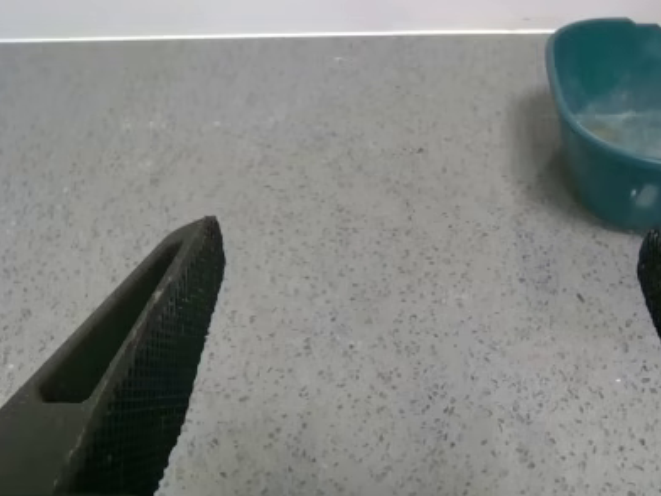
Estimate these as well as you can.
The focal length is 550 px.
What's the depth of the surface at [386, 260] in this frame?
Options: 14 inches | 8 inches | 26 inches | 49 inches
14 inches
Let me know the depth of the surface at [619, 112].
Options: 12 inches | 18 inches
18 inches
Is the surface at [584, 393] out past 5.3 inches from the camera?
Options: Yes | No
Yes
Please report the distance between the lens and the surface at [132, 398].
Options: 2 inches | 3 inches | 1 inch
3 inches
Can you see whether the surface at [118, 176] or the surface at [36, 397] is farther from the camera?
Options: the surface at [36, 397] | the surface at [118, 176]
the surface at [118, 176]
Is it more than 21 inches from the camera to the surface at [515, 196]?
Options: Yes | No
No
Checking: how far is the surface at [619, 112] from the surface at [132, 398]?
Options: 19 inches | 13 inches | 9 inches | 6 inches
19 inches
